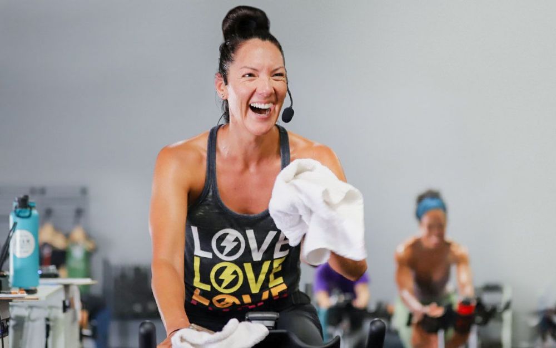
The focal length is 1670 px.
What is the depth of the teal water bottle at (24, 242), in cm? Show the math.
Opposite edges: (24, 195), (24, 290)
Actual size ≈ 25.6 cm
Size in pixels = 290 - 195 = 95 px
Depth = focal length * actual size / size in pixels = 1670 * 25.6 / 95 = 450.0 cm
